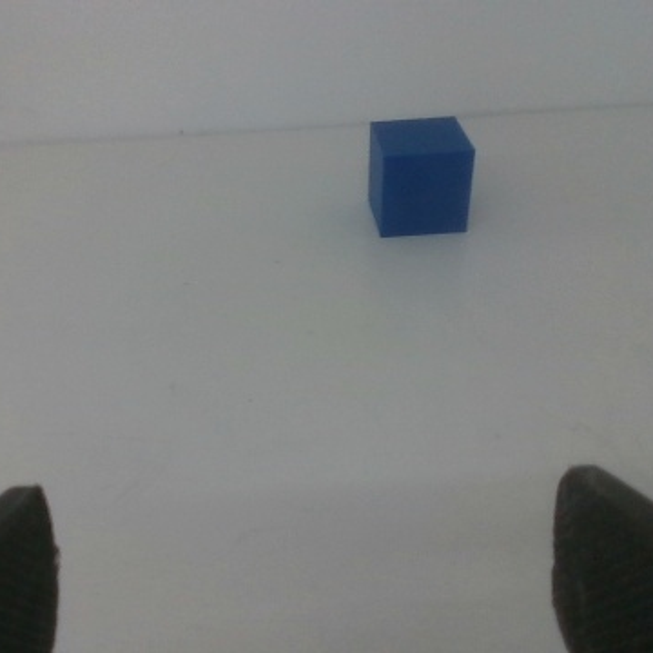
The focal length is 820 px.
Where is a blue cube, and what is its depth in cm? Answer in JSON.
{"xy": [419, 147], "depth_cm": 44.2}
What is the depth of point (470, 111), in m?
0.61
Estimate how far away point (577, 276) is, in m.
0.43
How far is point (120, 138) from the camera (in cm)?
61.1
